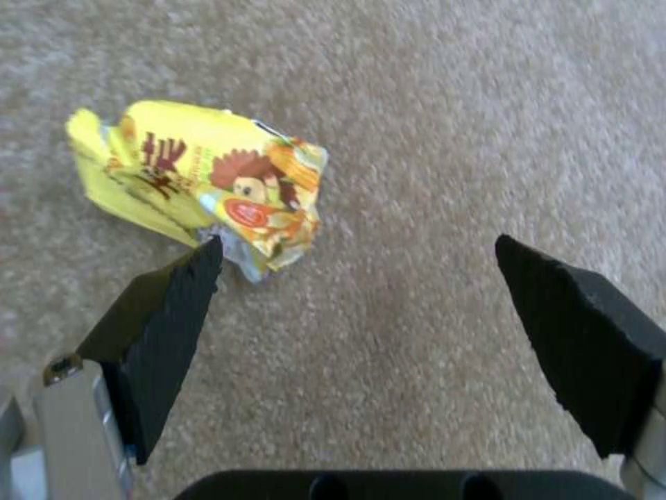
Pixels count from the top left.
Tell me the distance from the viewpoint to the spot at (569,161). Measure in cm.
22.5 cm.
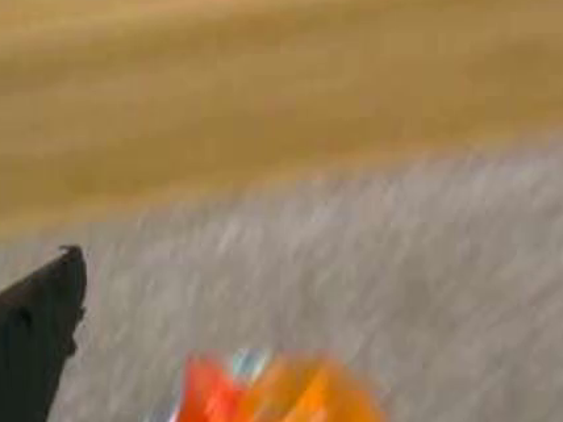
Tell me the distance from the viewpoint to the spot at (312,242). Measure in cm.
39.0 cm.
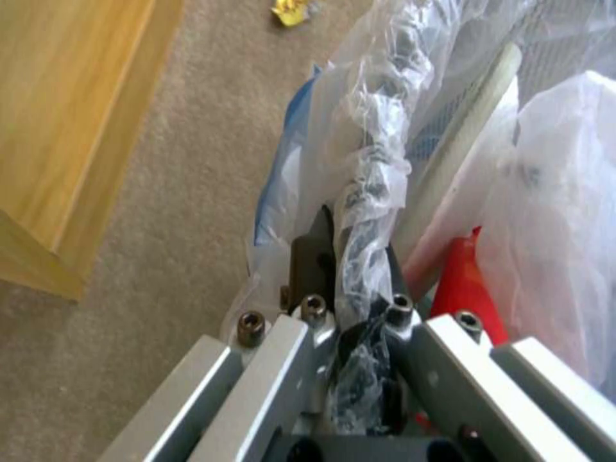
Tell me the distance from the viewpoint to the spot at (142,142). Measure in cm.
42.1 cm.
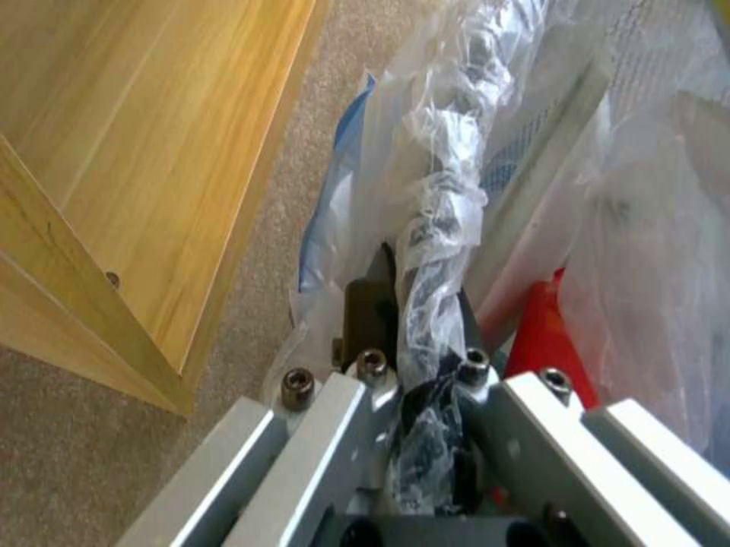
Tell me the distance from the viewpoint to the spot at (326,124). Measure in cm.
52.0 cm.
